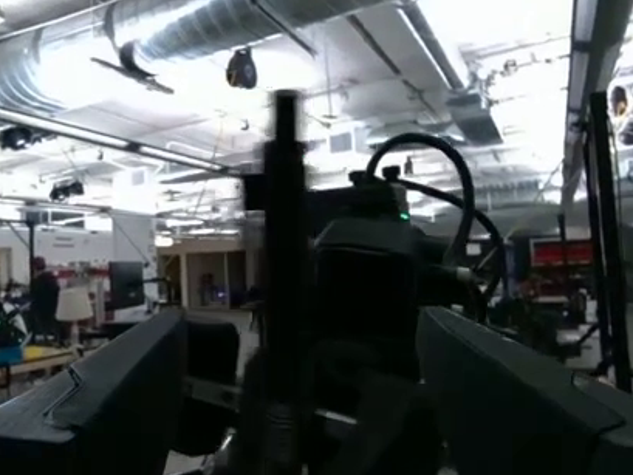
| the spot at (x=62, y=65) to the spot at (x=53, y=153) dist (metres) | 2.4 |
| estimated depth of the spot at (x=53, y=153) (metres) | 5.2 |
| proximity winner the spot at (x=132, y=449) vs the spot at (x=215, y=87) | spot at (x=132, y=449) |
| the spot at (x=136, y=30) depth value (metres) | 3.0 |
